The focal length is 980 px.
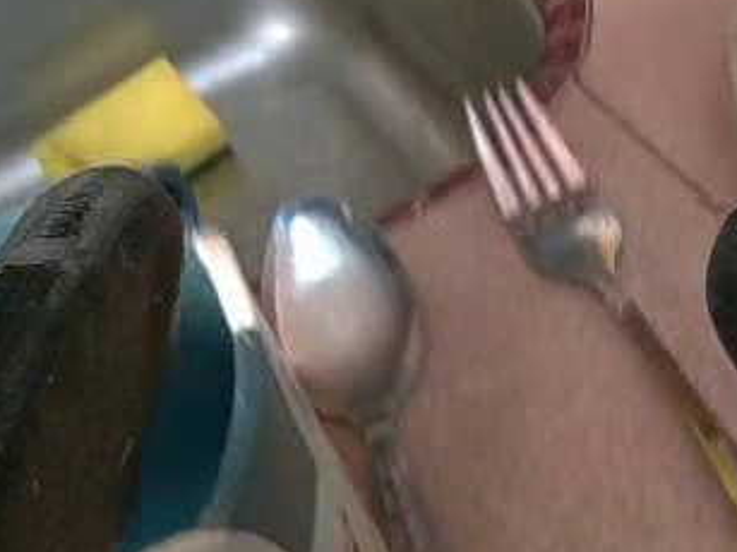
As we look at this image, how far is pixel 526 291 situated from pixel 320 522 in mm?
113

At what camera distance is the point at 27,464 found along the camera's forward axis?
0.065 meters

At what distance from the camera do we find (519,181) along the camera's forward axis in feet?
0.821

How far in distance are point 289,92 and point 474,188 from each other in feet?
1.060

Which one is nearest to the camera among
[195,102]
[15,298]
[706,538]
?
[15,298]

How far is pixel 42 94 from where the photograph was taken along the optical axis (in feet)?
1.780

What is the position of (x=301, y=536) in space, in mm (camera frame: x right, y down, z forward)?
(-9, 33, 129)

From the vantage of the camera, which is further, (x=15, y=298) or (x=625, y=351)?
(x=625, y=351)

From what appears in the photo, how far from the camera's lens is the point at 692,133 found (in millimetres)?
252

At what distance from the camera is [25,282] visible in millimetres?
76

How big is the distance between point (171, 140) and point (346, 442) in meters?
0.351

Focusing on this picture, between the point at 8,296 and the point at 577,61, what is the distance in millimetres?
237

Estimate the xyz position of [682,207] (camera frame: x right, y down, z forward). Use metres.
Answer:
(0.078, -0.017, 0.239)

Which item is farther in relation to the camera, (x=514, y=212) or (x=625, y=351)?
(x=514, y=212)

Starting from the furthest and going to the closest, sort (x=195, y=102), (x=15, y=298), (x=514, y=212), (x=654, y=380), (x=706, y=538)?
(x=195, y=102), (x=514, y=212), (x=654, y=380), (x=706, y=538), (x=15, y=298)

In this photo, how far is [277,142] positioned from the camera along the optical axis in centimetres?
54.5

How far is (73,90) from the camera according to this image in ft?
1.801

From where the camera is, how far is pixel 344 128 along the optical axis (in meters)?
0.533

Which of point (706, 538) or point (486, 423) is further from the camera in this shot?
point (486, 423)

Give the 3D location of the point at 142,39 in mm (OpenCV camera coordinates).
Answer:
(-131, -136, 545)

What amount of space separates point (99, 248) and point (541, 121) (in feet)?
0.623

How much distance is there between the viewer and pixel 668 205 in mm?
240

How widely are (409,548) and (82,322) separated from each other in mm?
139
